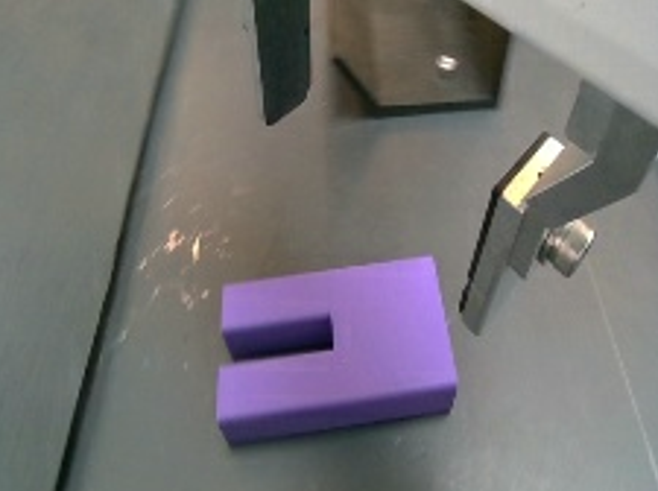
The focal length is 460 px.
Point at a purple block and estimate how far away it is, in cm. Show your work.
Position in the image: (378, 337)
Opposite edges: (224, 366), (447, 332)
Size in pixels = sqrt((447 - 224)^2 + (366 - 332)^2) = 226 px
Actual size ≈ 9.7 cm
Distance from the camera = focal length * actual size / size in pixels = 460 * 9.7 / 226 = 19.7 cm
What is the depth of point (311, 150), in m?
0.283
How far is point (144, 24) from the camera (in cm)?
31.7
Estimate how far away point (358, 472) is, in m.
0.194
